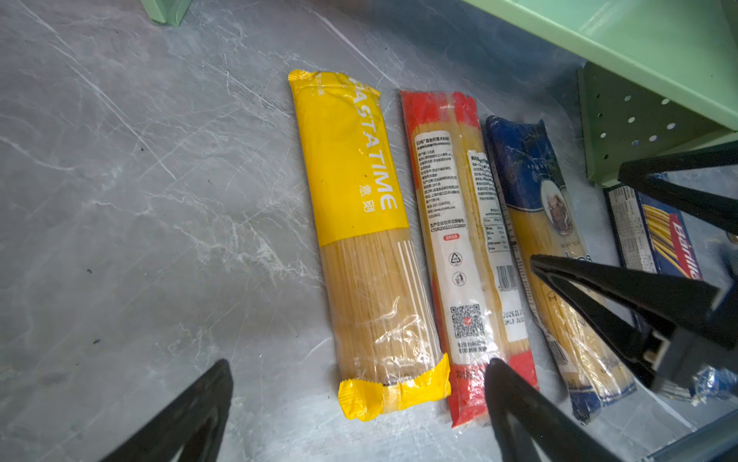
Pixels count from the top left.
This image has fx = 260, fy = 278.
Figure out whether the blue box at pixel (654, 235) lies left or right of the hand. right
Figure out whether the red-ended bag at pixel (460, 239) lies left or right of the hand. right
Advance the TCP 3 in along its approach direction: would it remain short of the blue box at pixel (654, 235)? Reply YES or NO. YES.
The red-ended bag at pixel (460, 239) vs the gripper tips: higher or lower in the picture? Higher.
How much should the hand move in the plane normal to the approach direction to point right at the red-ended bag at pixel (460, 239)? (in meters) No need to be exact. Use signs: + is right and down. (0.09, 0.02)
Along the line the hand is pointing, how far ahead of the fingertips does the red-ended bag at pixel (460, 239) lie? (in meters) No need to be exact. 0.13
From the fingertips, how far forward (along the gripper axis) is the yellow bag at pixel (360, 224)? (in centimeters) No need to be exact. 12
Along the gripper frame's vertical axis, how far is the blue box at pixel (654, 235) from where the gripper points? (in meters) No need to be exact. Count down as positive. 0.05
